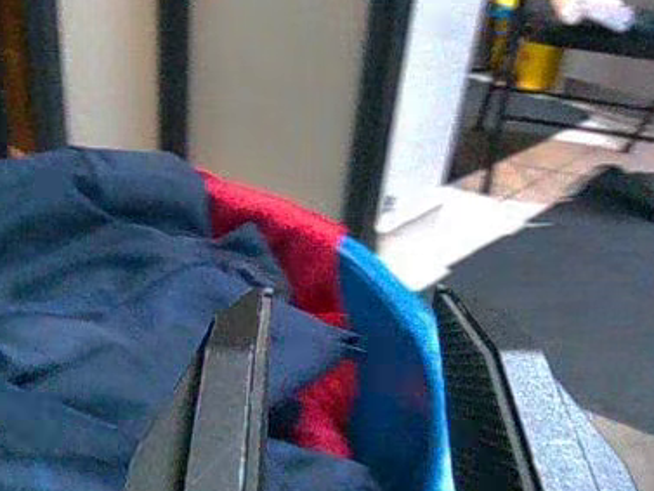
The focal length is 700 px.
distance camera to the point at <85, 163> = 0.33 m
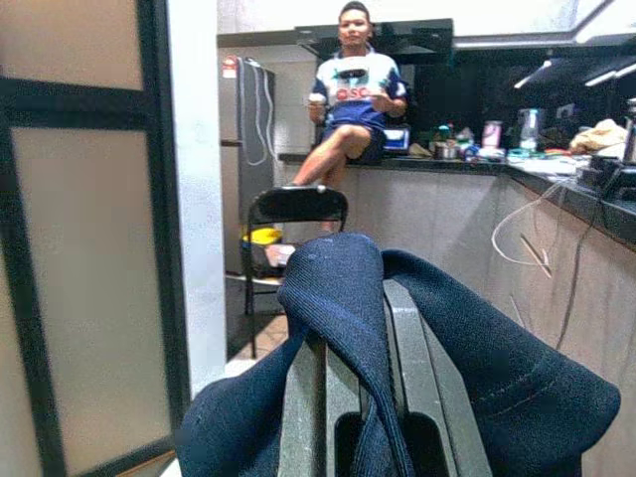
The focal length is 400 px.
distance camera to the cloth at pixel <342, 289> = 0.09 m
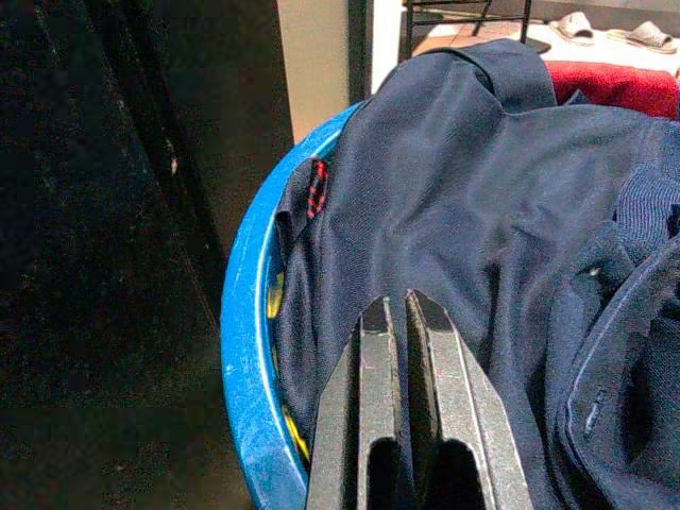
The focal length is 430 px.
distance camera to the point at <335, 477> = 0.06 m
